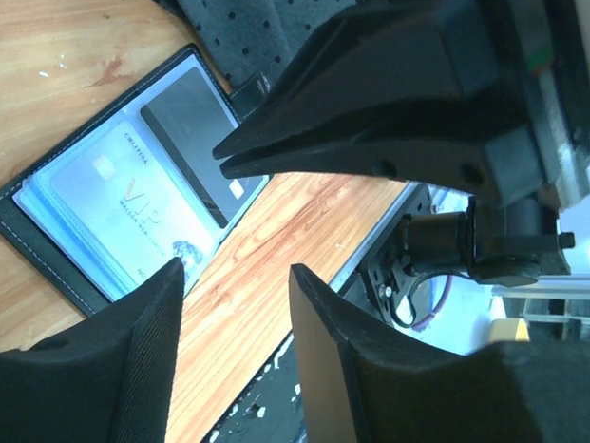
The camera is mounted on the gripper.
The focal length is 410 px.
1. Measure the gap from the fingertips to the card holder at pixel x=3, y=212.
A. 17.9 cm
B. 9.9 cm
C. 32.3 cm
B. 9.9 cm
